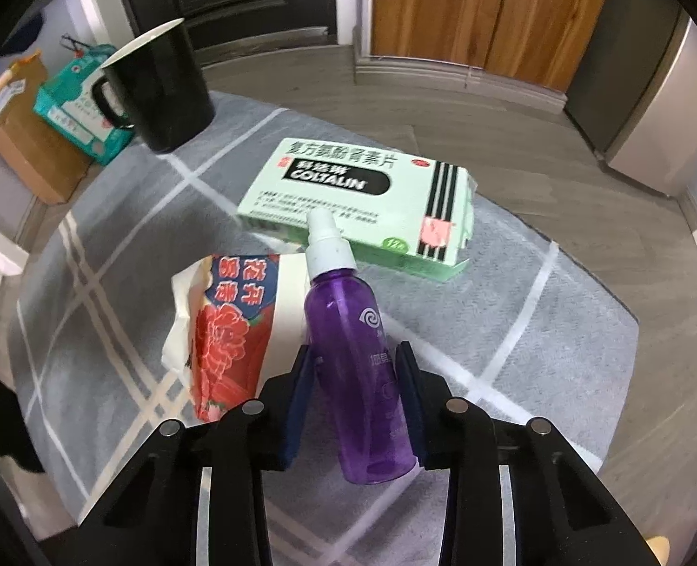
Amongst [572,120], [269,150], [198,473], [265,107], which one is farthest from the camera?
[572,120]

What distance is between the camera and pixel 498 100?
598 mm

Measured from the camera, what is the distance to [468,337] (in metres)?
0.139

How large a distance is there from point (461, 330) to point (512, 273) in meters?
0.050

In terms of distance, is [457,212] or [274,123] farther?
[274,123]

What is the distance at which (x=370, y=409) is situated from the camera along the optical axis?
0.097 metres

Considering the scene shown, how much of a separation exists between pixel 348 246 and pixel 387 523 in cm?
13.7

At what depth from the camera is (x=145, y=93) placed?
146 millimetres

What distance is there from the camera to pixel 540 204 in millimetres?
456

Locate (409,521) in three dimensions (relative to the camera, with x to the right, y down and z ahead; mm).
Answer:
(29, 117, 102)

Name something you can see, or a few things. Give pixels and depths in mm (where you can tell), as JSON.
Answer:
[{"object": "teal packet", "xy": [77, 110]}, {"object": "green medicine box", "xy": [356, 199], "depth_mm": 153}, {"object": "black mug", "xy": [161, 87], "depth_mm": 151}, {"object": "purple spray bottle", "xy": [352, 319], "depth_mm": 110}]

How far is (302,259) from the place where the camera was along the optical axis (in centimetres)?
14.2

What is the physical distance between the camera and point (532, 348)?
0.132 meters

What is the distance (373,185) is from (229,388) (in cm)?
13.1

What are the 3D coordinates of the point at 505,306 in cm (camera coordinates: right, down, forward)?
(8.8, 1.3, 14.3)

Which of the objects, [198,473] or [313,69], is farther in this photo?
[313,69]

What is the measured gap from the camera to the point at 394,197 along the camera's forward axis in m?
0.152

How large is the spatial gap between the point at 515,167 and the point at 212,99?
563 millimetres
